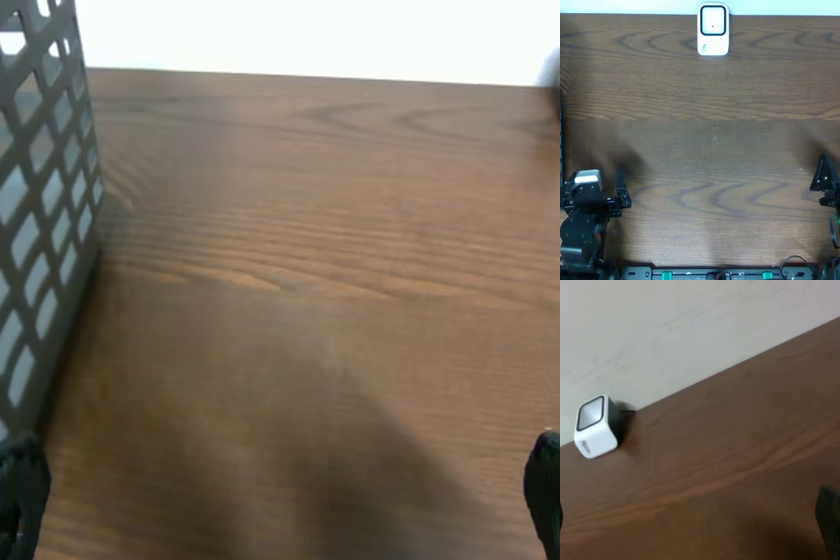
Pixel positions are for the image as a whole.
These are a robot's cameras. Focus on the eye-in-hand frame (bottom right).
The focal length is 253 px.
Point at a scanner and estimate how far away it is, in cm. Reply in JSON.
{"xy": [597, 426], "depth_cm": 51.0}
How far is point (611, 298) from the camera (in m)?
0.520
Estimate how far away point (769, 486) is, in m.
0.286
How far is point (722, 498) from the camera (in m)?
0.304
